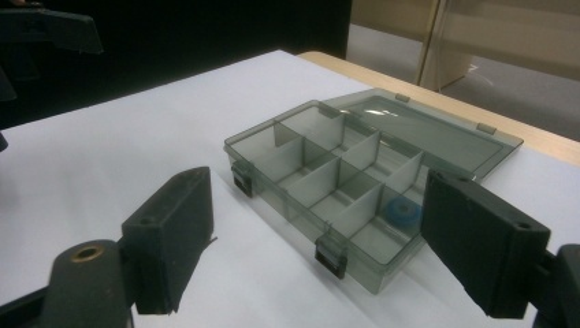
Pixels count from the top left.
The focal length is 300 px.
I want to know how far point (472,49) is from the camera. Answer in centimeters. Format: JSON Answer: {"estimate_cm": 160.3}
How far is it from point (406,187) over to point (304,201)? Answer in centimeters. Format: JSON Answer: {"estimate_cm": 10.4}
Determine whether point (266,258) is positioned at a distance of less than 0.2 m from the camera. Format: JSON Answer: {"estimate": false}
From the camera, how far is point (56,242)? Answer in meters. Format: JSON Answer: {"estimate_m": 0.260}
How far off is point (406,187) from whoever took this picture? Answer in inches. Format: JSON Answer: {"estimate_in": 11.4}
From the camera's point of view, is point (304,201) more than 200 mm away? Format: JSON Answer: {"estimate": true}
